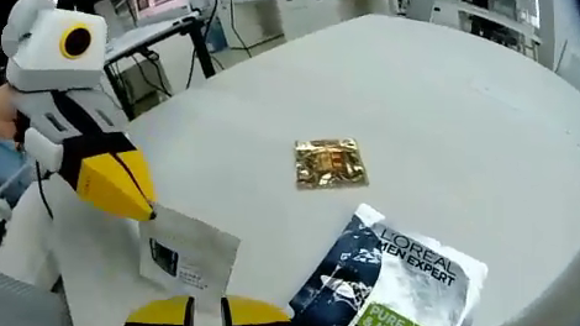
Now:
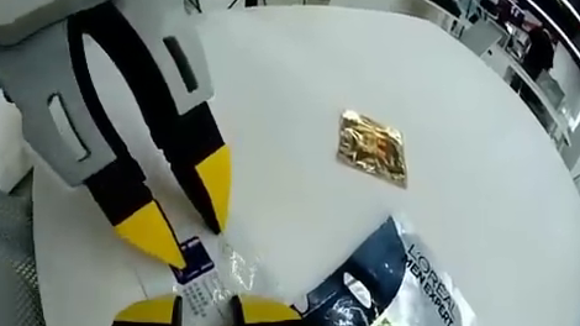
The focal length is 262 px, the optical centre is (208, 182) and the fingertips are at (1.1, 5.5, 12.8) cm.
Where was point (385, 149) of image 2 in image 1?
[340, 160]
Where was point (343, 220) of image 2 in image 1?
[311, 234]
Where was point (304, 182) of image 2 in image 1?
[271, 216]
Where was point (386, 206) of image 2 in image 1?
[351, 208]
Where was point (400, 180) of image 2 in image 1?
[360, 180]
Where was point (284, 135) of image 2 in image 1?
[248, 184]
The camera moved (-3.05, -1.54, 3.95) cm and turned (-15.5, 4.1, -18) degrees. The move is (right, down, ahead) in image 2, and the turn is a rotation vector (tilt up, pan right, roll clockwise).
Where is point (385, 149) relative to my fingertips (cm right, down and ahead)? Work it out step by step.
In image 1: (340, 160)
Lens distortion: too large to triangulate
Estimated depth ~ 18.0 cm
Right of the camera ~ 14.7 cm
Down from the camera ~ -2.8 cm
From the fingertips = (right, down, depth) - fingertips = (14.7, -2.8, 18.0) - (1.1, 5.5, 12.8) = (13.6, -8.3, 5.2) cm
Between the fingers? no
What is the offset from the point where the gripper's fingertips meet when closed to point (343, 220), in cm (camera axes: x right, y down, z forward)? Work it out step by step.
In image 1: (311, 234)
Lens distortion: too large to triangulate
Estimated depth ~ 14.7 cm
Right of the camera ~ 8.4 cm
Down from the camera ~ 2.3 cm
From the fingertips = (right, down, depth) - fingertips = (8.4, 2.3, 14.7) - (1.1, 5.5, 12.8) = (7.3, -3.2, 1.9) cm
Between the fingers? no
